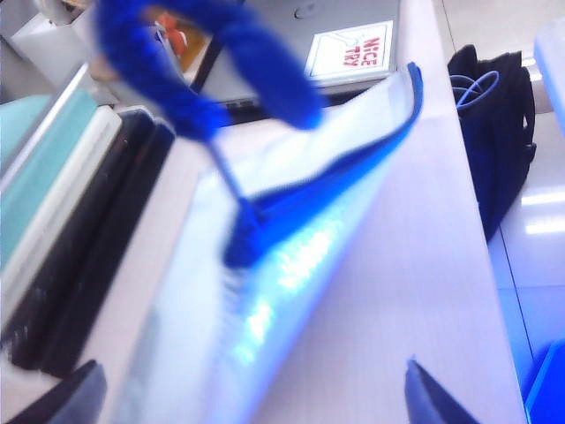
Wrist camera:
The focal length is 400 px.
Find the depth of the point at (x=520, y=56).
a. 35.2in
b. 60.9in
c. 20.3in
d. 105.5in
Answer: a.
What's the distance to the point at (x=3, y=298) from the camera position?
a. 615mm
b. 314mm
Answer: b.
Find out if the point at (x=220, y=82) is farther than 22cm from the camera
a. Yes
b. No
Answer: a.
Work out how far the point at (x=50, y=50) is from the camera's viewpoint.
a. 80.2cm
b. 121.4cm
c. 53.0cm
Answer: c.
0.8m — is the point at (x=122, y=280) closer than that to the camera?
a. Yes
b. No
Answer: a.
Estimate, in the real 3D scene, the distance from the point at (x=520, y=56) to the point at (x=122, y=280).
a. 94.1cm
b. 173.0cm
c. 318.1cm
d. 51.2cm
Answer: a.
